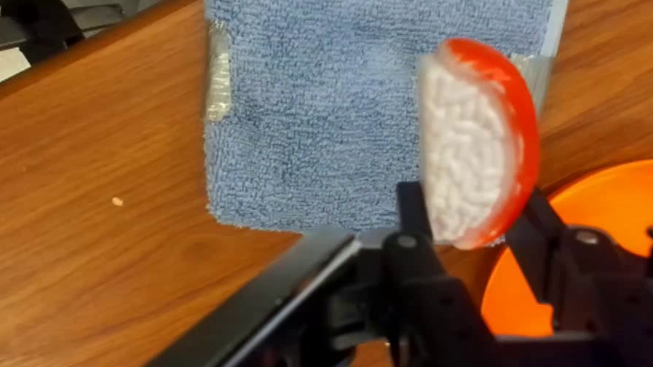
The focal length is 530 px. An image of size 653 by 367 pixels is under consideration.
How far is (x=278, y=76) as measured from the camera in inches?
9.96

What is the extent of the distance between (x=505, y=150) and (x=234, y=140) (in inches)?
6.36

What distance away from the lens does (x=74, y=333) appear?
329mm

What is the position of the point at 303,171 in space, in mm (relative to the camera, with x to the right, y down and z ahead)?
(-11, -6, 267)

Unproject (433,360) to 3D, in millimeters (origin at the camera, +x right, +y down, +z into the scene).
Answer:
(17, 27, 83)

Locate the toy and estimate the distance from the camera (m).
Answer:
(467, 143), 0.137 m

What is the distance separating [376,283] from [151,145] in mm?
200

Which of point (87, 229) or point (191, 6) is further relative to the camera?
point (87, 229)

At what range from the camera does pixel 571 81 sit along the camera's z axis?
0.27 metres

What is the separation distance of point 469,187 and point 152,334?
0.25m

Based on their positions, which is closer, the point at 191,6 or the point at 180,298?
the point at 191,6

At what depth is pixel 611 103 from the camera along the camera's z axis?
0.903 ft

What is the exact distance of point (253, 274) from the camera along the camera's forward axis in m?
0.32

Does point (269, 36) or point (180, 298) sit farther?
point (180, 298)

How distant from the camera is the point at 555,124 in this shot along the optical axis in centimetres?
28.0

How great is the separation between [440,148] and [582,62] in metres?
0.17

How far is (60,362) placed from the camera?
1.107ft

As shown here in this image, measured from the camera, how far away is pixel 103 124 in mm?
283
